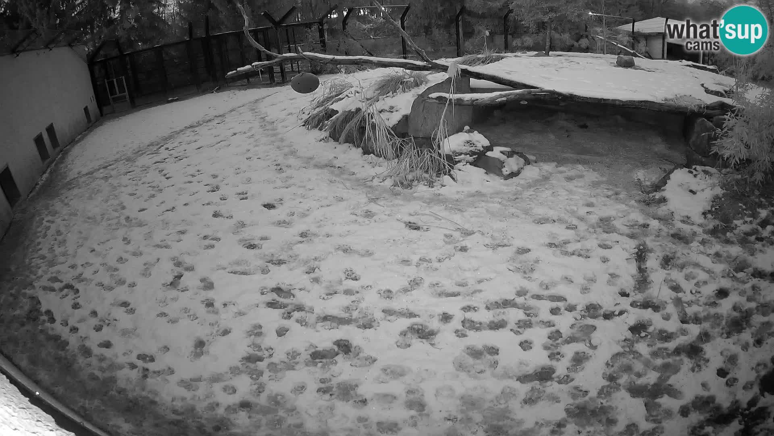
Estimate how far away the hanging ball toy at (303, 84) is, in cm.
449.2
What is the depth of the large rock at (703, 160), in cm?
414.8
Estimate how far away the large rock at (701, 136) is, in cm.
418.0
